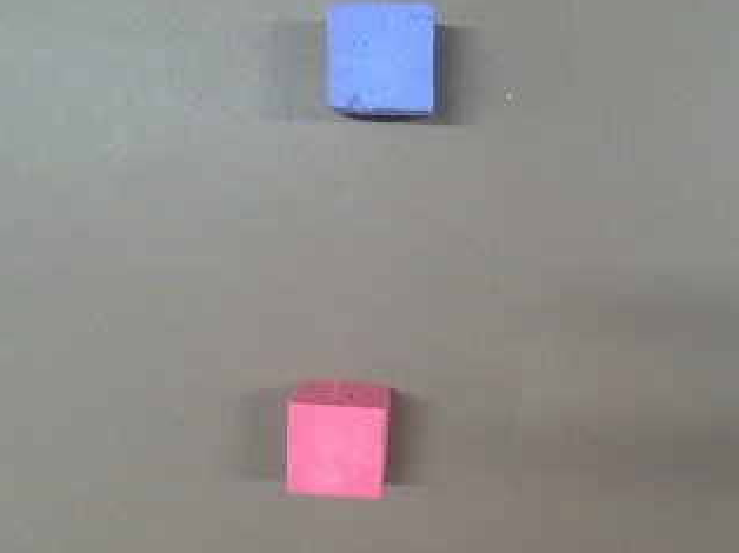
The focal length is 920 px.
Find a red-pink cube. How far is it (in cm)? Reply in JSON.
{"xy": [337, 441], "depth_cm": 57.1}
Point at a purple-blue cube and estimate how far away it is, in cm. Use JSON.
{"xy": [380, 62], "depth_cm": 52.5}
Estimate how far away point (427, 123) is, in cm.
58.9
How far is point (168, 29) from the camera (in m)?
0.573
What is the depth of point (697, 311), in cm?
61.7
